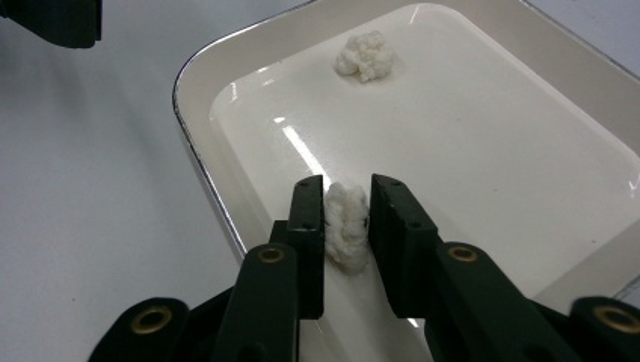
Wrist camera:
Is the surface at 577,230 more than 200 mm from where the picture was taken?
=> no
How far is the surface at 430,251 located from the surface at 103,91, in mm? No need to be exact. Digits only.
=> 159
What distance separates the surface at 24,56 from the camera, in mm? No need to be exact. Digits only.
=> 164
